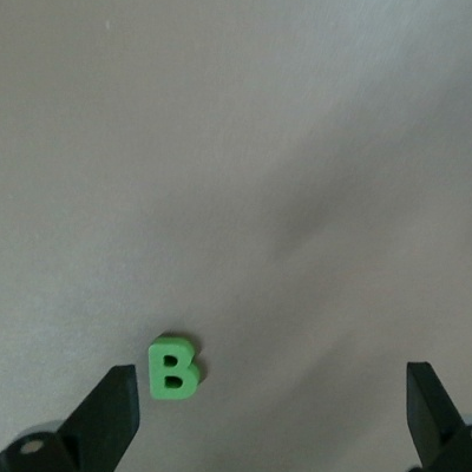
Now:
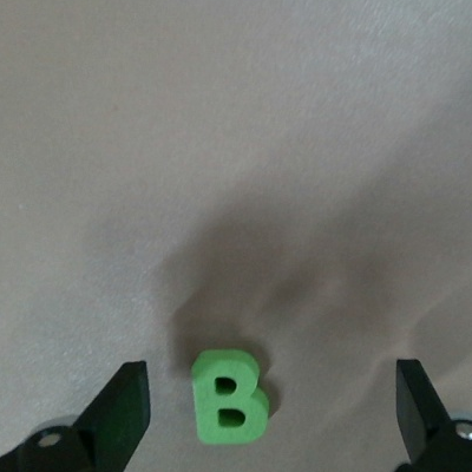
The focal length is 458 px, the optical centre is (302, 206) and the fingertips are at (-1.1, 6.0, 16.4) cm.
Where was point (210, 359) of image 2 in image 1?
[161, 343]
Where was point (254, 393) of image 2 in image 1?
[189, 366]
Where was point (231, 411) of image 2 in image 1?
[173, 377]
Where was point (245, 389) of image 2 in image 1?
[183, 364]
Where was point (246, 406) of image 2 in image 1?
[183, 375]
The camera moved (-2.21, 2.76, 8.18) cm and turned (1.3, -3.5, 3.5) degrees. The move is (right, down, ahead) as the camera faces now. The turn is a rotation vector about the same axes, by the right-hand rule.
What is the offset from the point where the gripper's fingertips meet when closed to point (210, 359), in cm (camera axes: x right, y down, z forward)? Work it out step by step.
Match in image 1: (161, 343)
Lens distortion: small
Without the rotation = (161, 343) rotated by (-1.3, 3.5, -3.5) degrees = (199, 360)
Parallax in x = 199 - 210 = -11 px
Pixels from centre = 199 - 302 = -103 px
Depth = (focal length * move right - pixels from centre * move ahead) / parallax = (458 * (-2.21) - (-103) * 8.18) / (-11) = (-1012.18 - (-842.54)) / (-11) = -169.64 / (-11) = 15.4 cm
Right of the camera = (x - centre x) * depth / focal length = (210 - 302) * 15.4 / 458 = -3.1 cm
Down from the camera = (y - centre y) * depth / focal length = (359 - 206) * 15.4 / 458 = 5.1 cm
From the fingertips = (right, down, depth) - fingertips = (-3.1, 5.1, 15.4) - (-1.1, 6.0, 16.4) = (-2.0, -0.9, -1.0) cm
Between the fingers? maybe
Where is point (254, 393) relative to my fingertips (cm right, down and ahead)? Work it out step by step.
Match in image 1: (189, 366)
Lens distortion: small
Without the rotation = (189, 366) rotated by (-1.3, 3.5, -3.5) degrees = (228, 381)
Parallax in x = 228 - 254 = -26 px
Pixels from centre = 228 - 302 = -74 px
Depth = (focal length * move right - pixels from centre * move ahead) / parallax = (458 * (-2.21) - (-74) * 8.18) / (-26) = (-1012.18 - (-605.32)) / (-26) = -406.86 / (-26) = 15.6 cm
Right of the camera = (x - centre x) * depth / focal length = (254 - 302) * 15.6 / 458 = -1.6 cm
Down from the camera = (y - centre y) * depth / focal length = (393 - 206) * 15.6 / 458 = 6.4 cm
From the fingertips = (right, down, depth) - fingertips = (-1.6, 6.4, 15.6) - (-1.1, 6.0, 16.4) = (-0.5, 0.4, -0.8) cm
Between the fingers? yes
